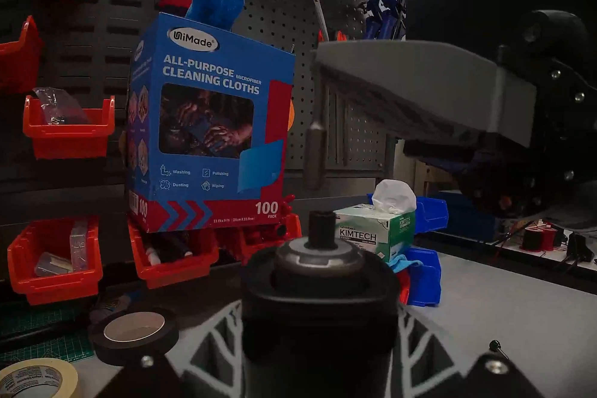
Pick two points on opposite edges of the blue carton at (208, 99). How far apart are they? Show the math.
Actual span ≈ 23.4 cm
Opposite edges: (198, 228), (215, 27)
Span in the image = sqrt((215 - 198)^2 + (228 - 27)^2) = 202 px
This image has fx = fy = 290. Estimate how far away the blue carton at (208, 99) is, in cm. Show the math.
Depth = focal length * actual span / span in the image = 290 * 23.4 / 202 = 33.6 cm
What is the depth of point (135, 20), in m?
0.405
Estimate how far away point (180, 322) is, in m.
0.426
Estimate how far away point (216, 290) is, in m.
0.544
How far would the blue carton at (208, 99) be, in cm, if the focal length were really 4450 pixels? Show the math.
Depth = focal length * actual span / span in the image = 4450 * 23.4 / 202 = 515.5 cm
